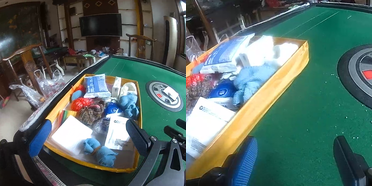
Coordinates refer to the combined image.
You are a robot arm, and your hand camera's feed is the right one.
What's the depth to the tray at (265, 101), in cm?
22.0 centimetres

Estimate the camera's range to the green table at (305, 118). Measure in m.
0.207 metres

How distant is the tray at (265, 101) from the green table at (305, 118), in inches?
2.3 inches

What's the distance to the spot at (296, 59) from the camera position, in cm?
26.4 centimetres

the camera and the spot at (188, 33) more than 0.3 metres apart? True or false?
true

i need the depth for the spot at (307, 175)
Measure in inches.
5.9 inches

